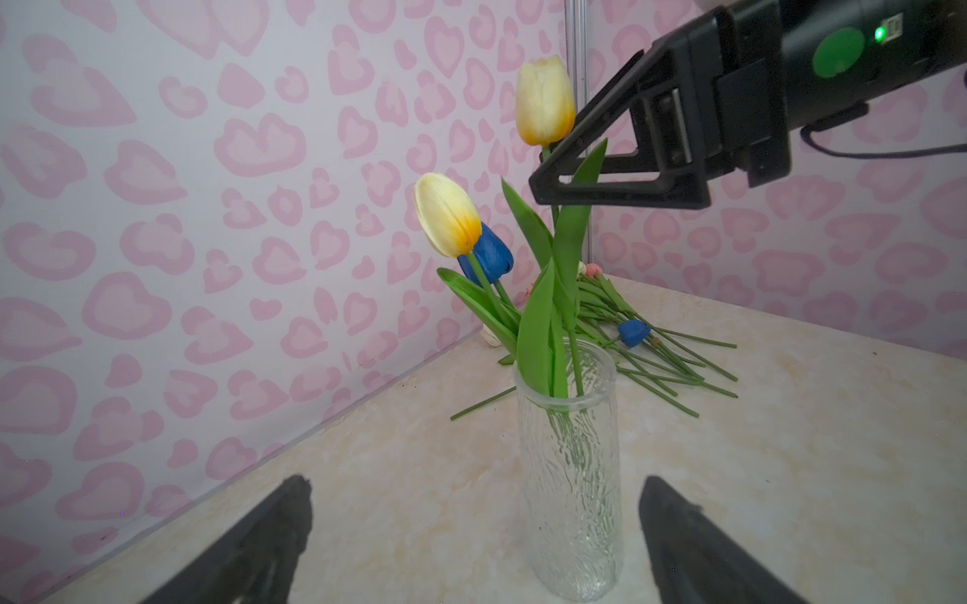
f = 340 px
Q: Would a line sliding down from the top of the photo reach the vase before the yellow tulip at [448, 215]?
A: No.
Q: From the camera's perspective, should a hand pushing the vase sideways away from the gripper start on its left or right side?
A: Left.
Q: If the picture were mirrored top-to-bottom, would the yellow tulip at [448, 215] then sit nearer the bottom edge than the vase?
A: Yes.
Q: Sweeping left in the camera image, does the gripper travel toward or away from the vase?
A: Away from.
